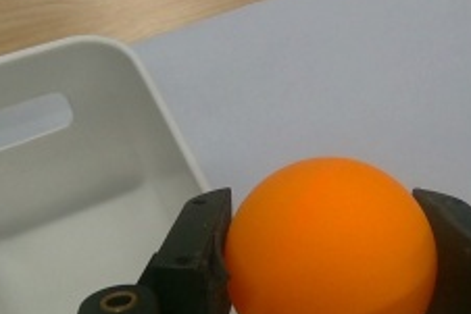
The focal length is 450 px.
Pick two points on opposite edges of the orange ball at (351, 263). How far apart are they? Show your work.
Physical size ≈ 4.2 cm
Opposite edges: (228, 263), (436, 263)
Size in pixels = 436 − 228 = 208 px
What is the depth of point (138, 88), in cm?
18.1
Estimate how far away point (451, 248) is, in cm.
8.8
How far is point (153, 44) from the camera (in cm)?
30.8
